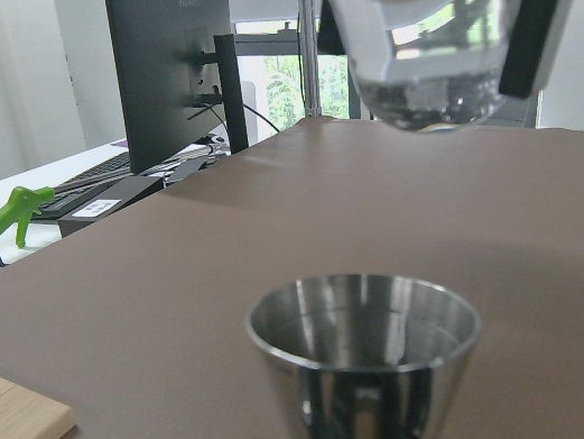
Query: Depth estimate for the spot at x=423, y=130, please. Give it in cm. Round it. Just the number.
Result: 12
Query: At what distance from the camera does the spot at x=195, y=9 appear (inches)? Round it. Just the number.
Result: 42
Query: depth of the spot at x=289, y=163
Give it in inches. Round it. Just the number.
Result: 39
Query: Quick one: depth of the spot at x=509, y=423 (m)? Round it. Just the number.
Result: 0.37
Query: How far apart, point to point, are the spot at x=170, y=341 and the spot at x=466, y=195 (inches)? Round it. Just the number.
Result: 19
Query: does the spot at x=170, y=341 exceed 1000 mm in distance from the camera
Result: no
